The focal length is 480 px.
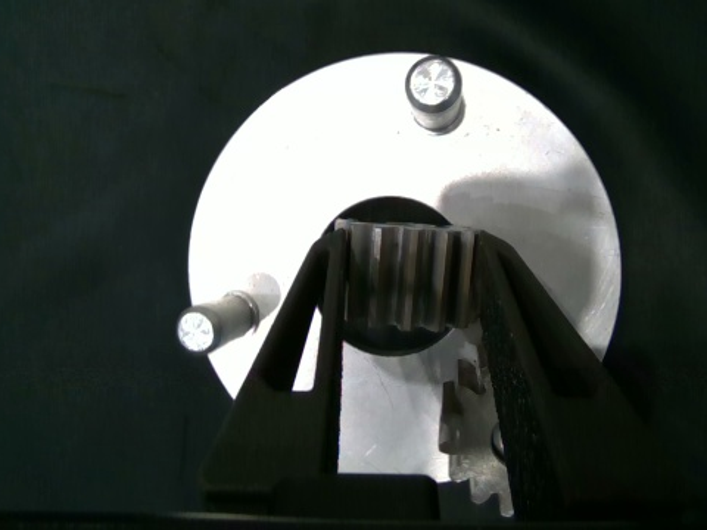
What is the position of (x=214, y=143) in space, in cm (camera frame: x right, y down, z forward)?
(-4.5, -4.0, 15.7)

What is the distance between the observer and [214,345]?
0.453ft

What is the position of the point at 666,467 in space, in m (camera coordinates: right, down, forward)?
(0.044, 0.028, 0.065)

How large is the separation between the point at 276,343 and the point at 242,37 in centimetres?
11.1

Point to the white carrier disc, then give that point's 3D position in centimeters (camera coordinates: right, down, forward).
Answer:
(545, 221), at (5.5, -1.2, 13.5)

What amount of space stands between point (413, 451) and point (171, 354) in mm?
88

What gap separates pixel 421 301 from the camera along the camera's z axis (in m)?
0.12

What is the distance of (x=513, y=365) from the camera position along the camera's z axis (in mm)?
87

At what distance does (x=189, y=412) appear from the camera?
0.555 ft

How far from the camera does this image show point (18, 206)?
0.17 m

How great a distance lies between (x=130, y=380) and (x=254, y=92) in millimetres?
109

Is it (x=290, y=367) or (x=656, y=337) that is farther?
(x=656, y=337)

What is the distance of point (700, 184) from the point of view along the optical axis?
5.26 inches

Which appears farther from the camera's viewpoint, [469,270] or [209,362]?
[209,362]

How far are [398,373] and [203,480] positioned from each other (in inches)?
3.45

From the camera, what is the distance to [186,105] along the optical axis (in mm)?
158

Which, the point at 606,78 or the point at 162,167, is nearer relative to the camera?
the point at 606,78

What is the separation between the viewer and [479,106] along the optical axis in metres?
0.14
